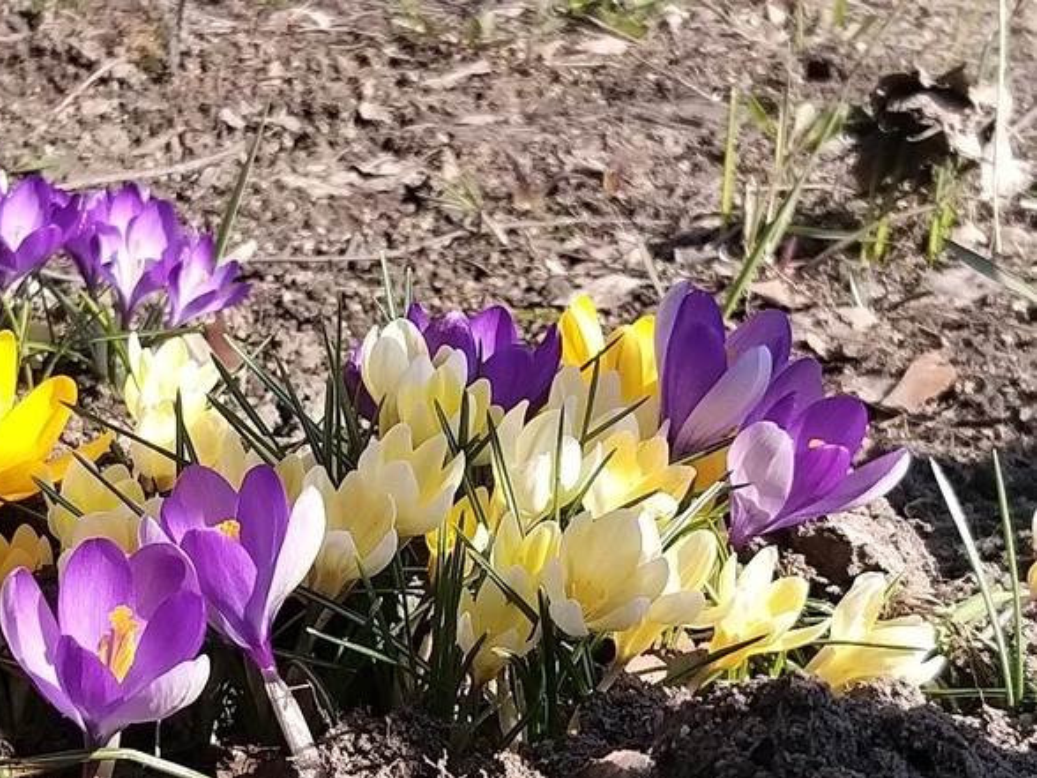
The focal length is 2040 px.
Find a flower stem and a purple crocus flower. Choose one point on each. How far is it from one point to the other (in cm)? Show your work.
Flower stem: pixel (297, 740), depth: about 49.0 cm
Purple crocus flower: pixel (111, 635), depth: about 46.4 cm
Gap in the image plane: about 4.9 cm
Depth gap = 49.0 - 46.4 = 2.6 cm
Distance = sqrt(gap in the image plane^2 + depth gap^2) = sqrt(4.9^2 + 2.6^2) = 5.5 cm
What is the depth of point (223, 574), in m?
0.456
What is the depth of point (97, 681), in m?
0.448
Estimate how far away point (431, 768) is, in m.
0.500
